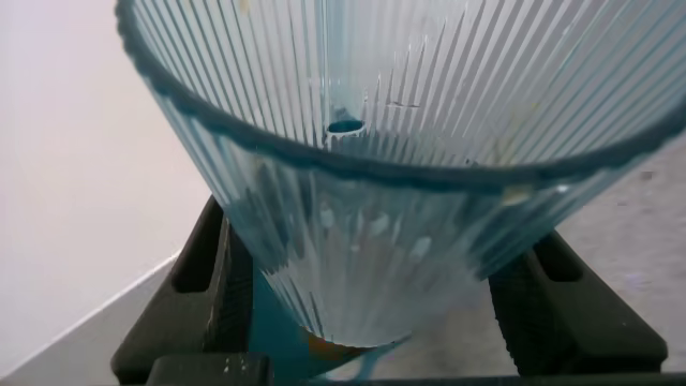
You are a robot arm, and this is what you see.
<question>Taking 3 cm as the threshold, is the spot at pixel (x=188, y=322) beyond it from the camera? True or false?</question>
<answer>true</answer>
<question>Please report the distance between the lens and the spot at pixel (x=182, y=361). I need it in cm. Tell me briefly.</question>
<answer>Roughly 6.1 cm from the viewpoint.</answer>
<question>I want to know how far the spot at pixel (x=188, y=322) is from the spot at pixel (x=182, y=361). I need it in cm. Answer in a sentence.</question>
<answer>I get 1.0 cm.</answer>
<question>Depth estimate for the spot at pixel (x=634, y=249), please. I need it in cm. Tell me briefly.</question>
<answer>24.3 cm.</answer>
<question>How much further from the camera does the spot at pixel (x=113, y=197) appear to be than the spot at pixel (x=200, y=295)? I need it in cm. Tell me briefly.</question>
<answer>Around 37.8 cm, I think.</answer>
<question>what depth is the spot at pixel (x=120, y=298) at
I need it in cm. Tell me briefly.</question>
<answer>62.5 cm, roughly.</answer>
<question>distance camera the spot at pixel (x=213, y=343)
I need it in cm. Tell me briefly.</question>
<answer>About 6.9 cm from the camera.</answer>
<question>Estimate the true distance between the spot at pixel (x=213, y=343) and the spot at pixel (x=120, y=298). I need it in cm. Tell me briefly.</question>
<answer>68.6 cm or so.</answer>
